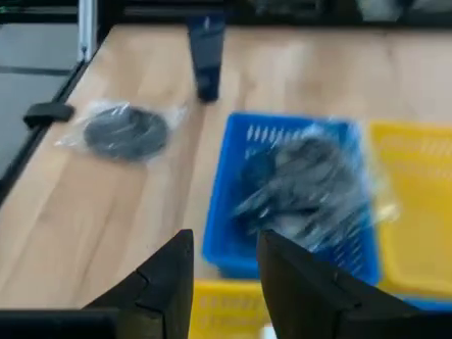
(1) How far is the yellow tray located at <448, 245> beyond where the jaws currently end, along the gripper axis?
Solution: Close to 0.141 meters.
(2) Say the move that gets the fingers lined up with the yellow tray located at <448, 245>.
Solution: 0.202 meters to the right and 0.087 meters down.
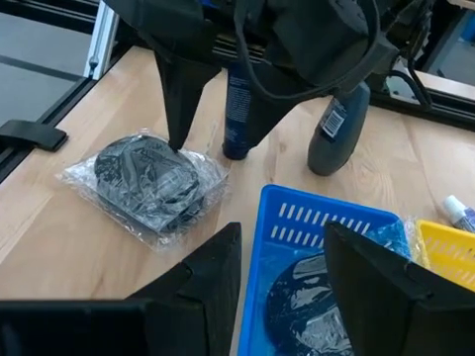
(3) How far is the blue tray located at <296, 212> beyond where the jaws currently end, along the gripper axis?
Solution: Close to 0.135 meters.
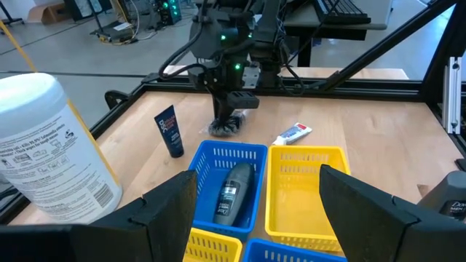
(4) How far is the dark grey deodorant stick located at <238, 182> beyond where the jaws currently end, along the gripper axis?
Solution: Close to 0.207 meters.
